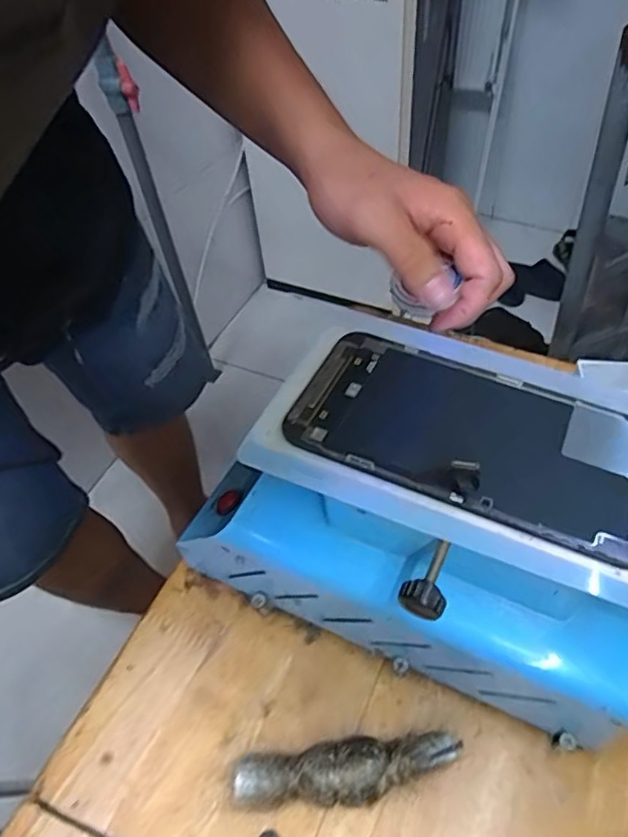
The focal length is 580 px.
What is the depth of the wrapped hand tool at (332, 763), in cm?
28.0
